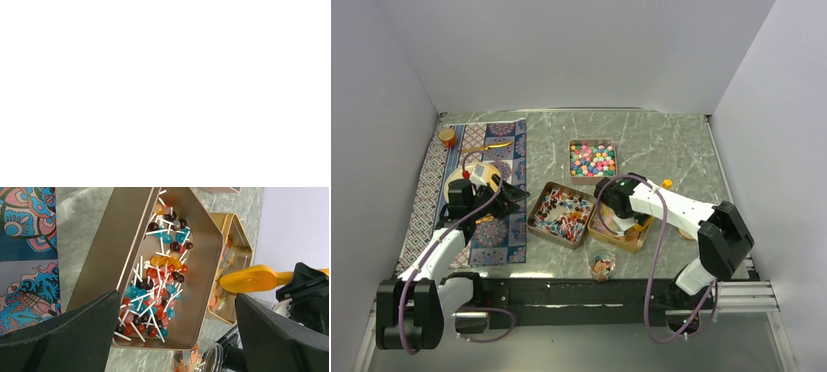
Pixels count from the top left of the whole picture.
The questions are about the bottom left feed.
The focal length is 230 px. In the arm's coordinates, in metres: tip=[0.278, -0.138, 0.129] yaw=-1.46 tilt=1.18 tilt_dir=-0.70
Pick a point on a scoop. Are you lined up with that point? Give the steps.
Scoop: pixel (258, 279)
Going straight down, the gripper lands at: (66, 275)
Gap right in the image ≈ 0.364 m
Gap up in the image ≈ -0.066 m
Image right, in the arm's axes = (cos(yaw), sin(yaw)) = (cos(-1.46), sin(-1.46)) = (0.111, -0.994)
Image up, in the arm's axes = (-sin(yaw), cos(yaw)) = (0.994, 0.111)
Move = gap right * image right + gap up * image up = 0.364 * (0.111, -0.994) + (-0.066) * (0.994, 0.111) = (-0.025, -0.369) m
New position = tip + move = (0.278, -0.138) + (-0.025, -0.369) = (0.253, -0.507) m
Distance to move = sqrt((-0.025)^2 + (-0.369)^2) = 0.370 m
Lined up (within 0.02 m)? 0.370 >= 0.02, so no
